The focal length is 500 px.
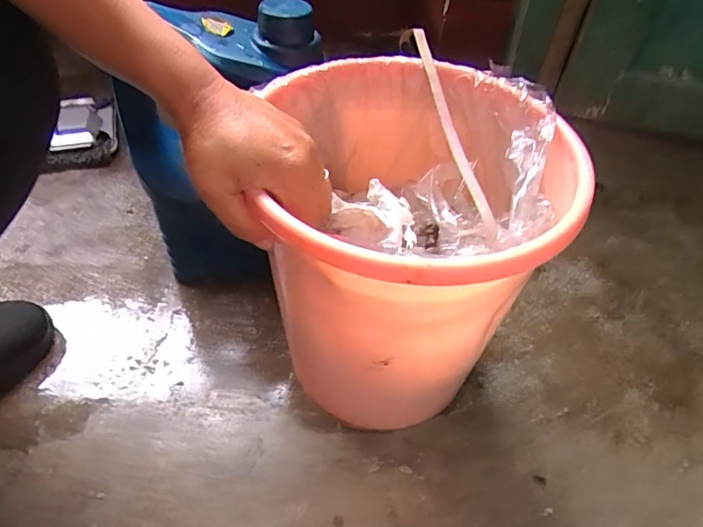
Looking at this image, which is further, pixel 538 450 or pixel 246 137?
pixel 538 450

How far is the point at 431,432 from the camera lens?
18.93 inches

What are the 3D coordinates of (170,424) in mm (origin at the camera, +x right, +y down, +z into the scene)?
(-174, 155, 476)

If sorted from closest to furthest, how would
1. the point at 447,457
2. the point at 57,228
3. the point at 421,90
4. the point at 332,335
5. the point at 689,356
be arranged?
the point at 332,335
the point at 421,90
the point at 447,457
the point at 689,356
the point at 57,228

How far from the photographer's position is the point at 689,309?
57.4cm

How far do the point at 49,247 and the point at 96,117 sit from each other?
250 millimetres

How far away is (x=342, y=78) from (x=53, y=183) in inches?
18.49

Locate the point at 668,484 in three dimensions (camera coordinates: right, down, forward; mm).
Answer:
(285, 199, 446)

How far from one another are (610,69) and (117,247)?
2.325ft

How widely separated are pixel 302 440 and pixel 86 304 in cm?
29.2

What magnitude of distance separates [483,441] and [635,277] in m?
0.298

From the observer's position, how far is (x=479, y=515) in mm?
428

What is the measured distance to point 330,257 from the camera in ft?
0.906

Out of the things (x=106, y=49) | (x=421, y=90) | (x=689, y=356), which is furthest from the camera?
(x=689, y=356)

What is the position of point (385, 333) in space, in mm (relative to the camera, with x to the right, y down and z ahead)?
(23, 47, 337)

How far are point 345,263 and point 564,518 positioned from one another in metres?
0.328

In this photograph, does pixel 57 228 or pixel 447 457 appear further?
pixel 57 228

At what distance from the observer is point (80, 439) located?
1.515 feet

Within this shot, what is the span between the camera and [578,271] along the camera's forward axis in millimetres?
617

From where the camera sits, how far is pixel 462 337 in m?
0.349

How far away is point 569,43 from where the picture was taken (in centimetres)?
76.6

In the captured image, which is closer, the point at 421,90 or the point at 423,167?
the point at 421,90

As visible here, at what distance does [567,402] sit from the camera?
1.631ft
